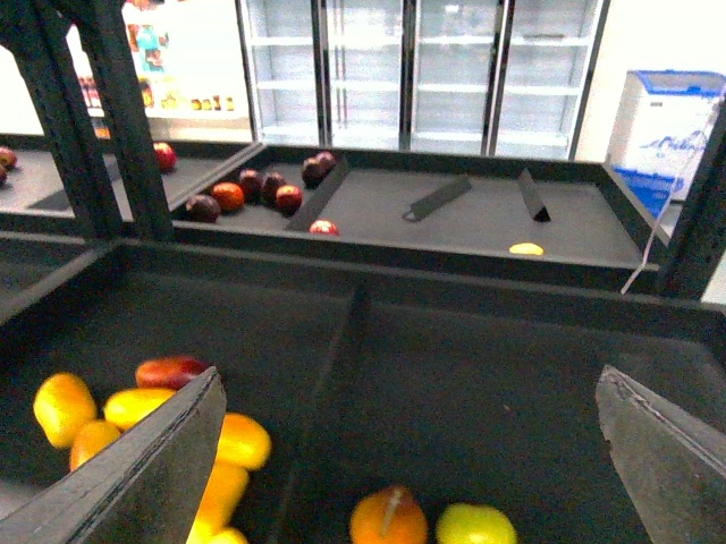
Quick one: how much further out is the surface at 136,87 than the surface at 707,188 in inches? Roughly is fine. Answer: 6 in
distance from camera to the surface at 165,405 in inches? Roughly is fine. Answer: 3 in
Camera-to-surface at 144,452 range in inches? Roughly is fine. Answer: 3 in
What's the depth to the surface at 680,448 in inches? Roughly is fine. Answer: 3 in
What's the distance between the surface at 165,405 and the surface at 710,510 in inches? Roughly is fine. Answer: 4 in
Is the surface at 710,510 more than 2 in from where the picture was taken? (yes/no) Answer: Yes
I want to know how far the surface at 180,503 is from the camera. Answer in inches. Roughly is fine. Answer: 3 in
